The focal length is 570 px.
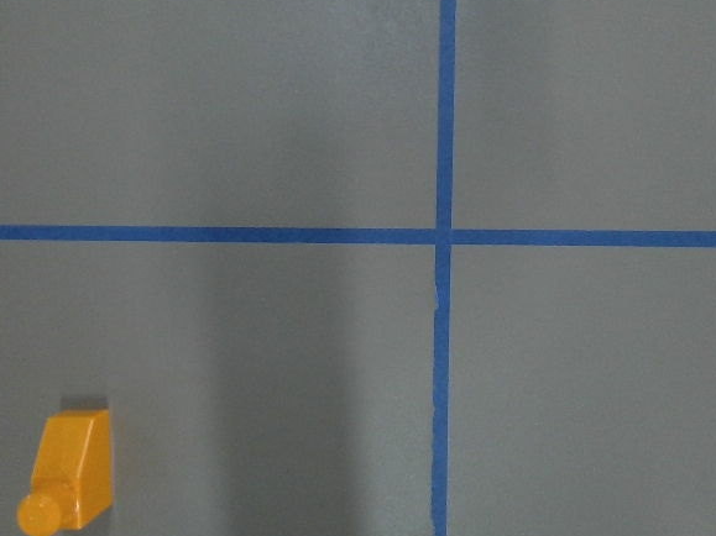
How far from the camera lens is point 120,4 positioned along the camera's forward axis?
37.3 cm

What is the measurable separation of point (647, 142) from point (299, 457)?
11.66 inches

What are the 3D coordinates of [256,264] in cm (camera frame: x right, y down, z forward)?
(-6.6, -0.2, 37.2)

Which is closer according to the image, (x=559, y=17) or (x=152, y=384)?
(x=559, y=17)

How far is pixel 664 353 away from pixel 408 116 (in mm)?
218

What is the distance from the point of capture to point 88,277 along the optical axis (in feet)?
1.250

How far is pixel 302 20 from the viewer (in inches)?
14.33

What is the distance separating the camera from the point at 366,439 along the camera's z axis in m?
0.369

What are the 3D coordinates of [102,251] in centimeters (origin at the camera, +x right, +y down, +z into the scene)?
(-16.9, -1.1, 38.0)

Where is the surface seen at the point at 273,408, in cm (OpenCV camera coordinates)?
(-5.4, 9.1, 37.4)

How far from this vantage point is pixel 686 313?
35.1cm

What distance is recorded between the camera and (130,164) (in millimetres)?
376

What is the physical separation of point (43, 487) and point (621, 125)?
412mm

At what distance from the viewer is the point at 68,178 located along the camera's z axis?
38.0 centimetres

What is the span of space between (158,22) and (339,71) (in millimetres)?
123

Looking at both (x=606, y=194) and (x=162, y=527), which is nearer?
(x=606, y=194)

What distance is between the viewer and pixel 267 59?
36.7 cm

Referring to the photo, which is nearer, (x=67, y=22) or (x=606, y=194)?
(x=606, y=194)

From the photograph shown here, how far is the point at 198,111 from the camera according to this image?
1.219 ft

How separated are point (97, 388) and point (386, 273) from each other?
20.6 cm

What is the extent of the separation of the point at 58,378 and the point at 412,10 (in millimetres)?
334
